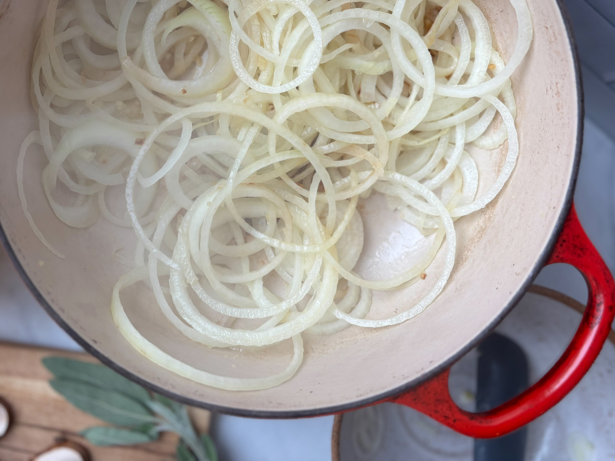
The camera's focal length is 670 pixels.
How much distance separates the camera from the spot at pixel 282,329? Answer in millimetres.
322
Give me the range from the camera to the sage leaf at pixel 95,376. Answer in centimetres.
39.4
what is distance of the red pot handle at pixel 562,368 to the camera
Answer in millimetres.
294
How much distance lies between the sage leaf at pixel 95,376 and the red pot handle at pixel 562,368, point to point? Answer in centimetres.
25.2
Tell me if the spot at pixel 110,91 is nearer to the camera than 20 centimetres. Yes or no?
no
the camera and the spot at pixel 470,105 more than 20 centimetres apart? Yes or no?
yes
